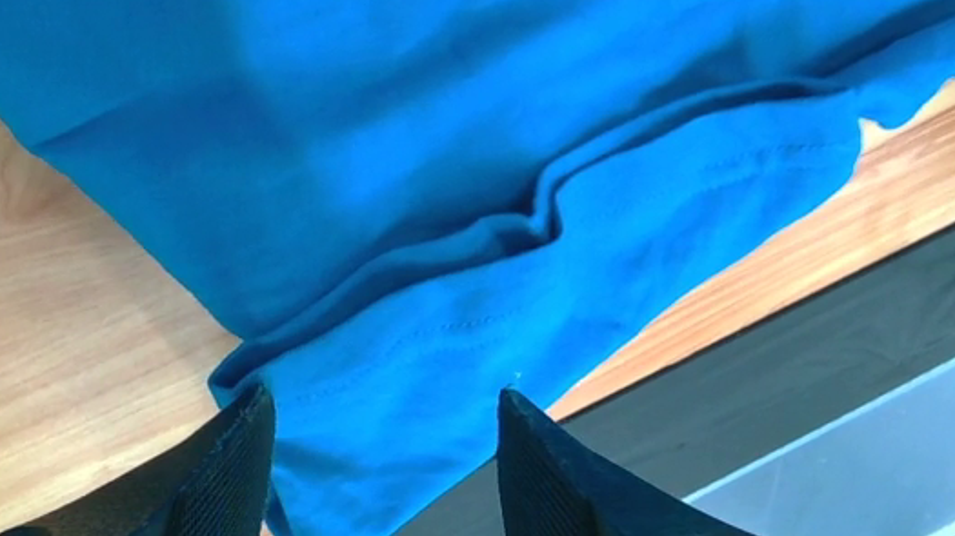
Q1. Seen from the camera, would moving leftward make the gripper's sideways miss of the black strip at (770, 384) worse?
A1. yes

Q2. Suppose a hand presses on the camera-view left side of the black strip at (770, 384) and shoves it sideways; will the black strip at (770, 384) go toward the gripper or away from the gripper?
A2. away from the gripper

